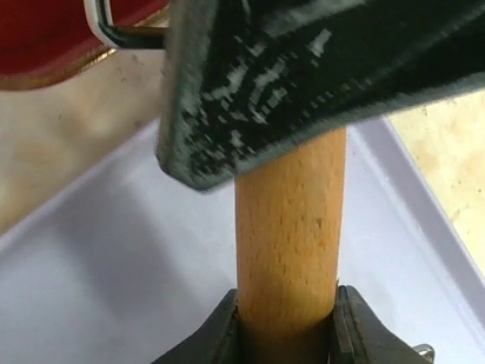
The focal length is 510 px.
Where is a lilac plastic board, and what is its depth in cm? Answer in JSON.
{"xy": [85, 292], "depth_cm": 14.7}
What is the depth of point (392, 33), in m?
0.071
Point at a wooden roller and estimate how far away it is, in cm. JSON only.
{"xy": [290, 194], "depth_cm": 10.3}
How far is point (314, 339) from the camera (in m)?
0.120
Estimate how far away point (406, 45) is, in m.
0.074
